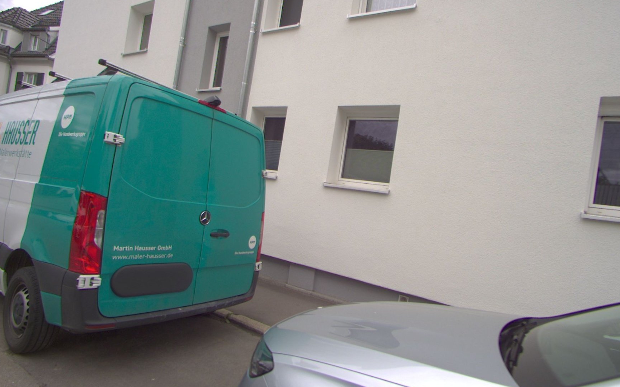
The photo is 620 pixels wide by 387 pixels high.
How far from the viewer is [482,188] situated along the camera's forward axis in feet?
14.9

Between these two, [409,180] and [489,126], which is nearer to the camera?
[489,126]

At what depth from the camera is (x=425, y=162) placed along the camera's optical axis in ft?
16.3

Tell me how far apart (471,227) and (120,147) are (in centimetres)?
406

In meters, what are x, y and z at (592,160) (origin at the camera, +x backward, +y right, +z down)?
(-3.93, 3.23, -0.36)

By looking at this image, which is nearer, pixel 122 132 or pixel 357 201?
pixel 122 132

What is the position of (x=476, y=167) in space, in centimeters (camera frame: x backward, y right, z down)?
(-460, 221, -33)

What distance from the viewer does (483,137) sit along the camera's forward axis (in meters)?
4.60

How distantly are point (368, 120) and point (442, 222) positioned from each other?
208cm

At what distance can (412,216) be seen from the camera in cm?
498

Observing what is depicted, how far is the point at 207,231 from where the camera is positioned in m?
3.32

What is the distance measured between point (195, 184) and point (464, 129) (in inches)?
140

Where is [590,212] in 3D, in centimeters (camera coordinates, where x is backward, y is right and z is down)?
(-411, 337, 21)

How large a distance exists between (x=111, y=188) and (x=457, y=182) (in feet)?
13.2

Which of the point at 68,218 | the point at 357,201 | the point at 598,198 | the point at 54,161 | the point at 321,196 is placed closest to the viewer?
the point at 68,218

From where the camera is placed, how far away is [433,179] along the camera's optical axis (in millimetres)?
4876

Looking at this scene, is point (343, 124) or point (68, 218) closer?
point (68, 218)

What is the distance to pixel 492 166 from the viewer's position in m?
4.51

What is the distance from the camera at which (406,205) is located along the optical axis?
5.05 metres

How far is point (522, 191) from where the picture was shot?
4270 millimetres

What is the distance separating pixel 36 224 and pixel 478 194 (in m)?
4.70

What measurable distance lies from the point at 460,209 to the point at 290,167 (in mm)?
2933

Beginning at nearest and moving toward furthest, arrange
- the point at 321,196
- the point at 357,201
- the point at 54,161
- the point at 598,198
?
the point at 54,161, the point at 598,198, the point at 357,201, the point at 321,196
